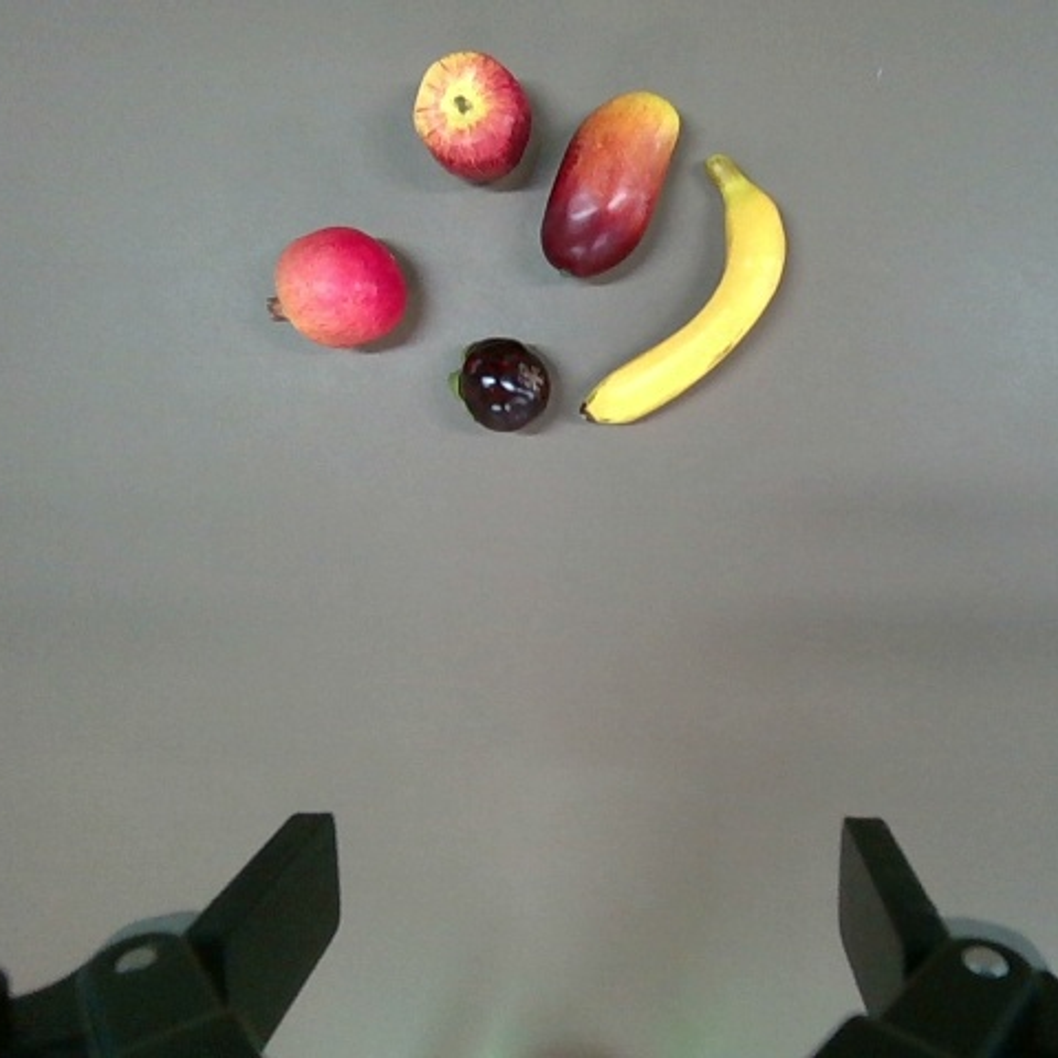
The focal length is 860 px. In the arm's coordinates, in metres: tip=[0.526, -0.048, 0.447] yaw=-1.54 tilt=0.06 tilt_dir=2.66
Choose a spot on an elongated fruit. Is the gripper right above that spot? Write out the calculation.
Elongated fruit: pixel (607, 186)
Spot straight below the gripper: (645, 538)
Offset right in the picture ≈ -0.018 m
Offset up in the picture ≈ 0.225 m
Picture right, in the arm's axes = (cos(yaw), sin(yaw)) = (cos(-1.54), sin(-1.54)) = (0.031, -1.000)
Picture up, in the arm's axes = (-sin(yaw), cos(yaw)) = (1.000, 0.031)
Move = offset right × picture right + offset up × picture up = -0.018 × (0.031, -1.000) + 0.225 × (1.000, 0.031) = (0.224, 0.025) m
New position = tip + move = (0.526, -0.048) + (0.224, 0.025) = (0.750, -0.023) m
Length of the move = √(0.224² + 0.025²) = 0.225 m
Lined up (within 0.02 m)? 0.225 ≥ 0.02, so no
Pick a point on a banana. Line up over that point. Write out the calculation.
Banana: pixel (666, 369)
Spot straight below the gripper: (645, 538)
Offset right in the picture ≈ 0.017 m
Offset up in the picture ≈ 0.117 m
Picture right, in the arm's axes = (cos(yaw), sin(yaw)) = (cos(-1.54), sin(-1.54)) = (0.031, -1.000)
Picture up, in the arm's axes = (-sin(yaw), cos(yaw)) = (1.000, 0.031)
Move = offset right × picture right + offset up × picture up = 0.017 × (0.031, -1.000) + 0.117 × (1.000, 0.031) = (0.118, -0.013) m
New position = tip + move = (0.526, -0.048) + (0.118, -0.013) = (0.644, -0.061) m
Length of the move = √(0.118² + (-0.013)²) = 0.119 m
Already lined up (within 0.02 m)? 0.119 ≥ 0.02, so no
